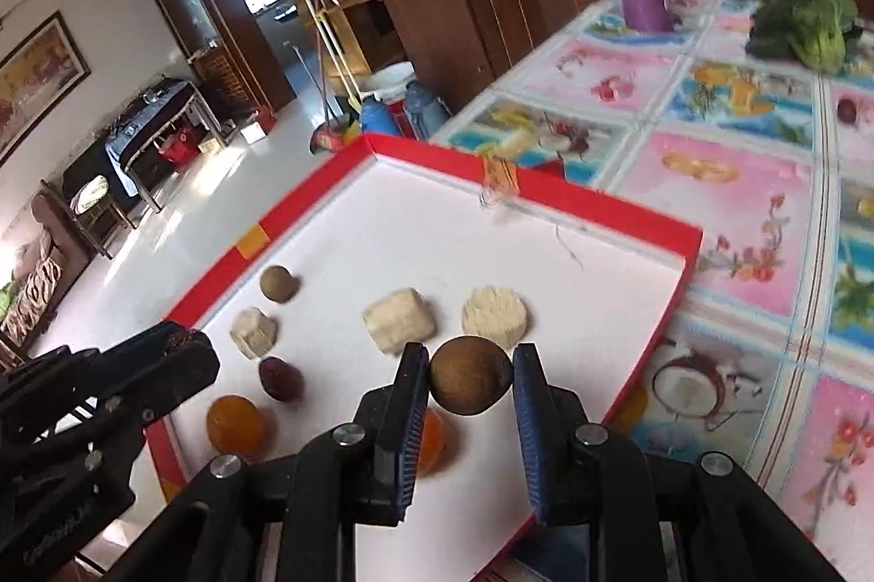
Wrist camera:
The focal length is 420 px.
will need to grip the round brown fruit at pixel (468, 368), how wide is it I'd put it at 2.4 cm.
